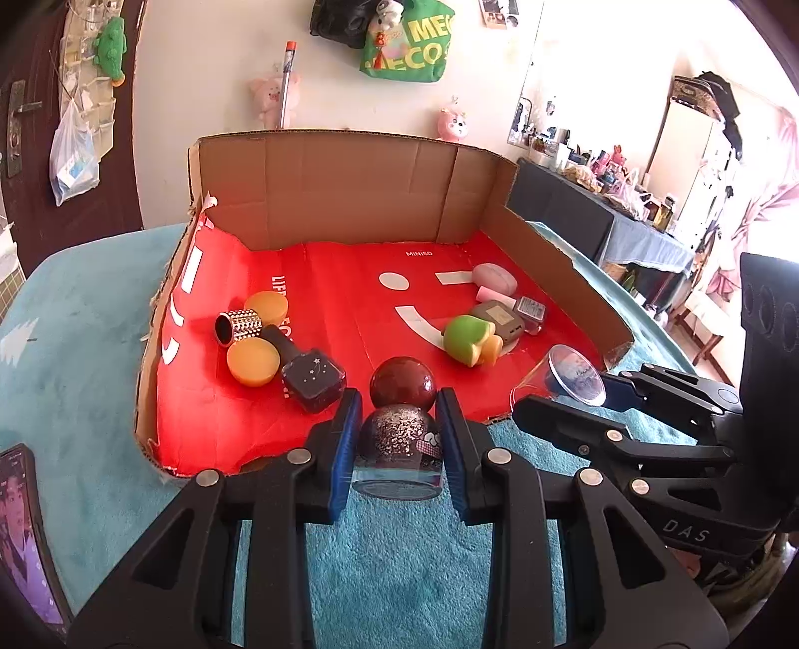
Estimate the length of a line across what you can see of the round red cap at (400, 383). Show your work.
Real size ≈ 2.5 cm
Edges: (371, 379), (436, 388)
Apparent size = √((436 - 371)² + (388 - 379)²) = 66 px
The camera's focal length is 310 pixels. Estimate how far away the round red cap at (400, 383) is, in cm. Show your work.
Depth = focal length · real size / apparent size = 310 · 2.5 / 66 = 11.7 cm
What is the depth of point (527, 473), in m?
0.07
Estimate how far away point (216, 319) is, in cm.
19.5
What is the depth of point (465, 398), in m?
0.22
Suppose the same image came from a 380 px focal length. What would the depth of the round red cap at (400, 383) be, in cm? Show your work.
Depth = focal length · real size / apparent size = 380 · 2.5 / 66 = 14.4 cm
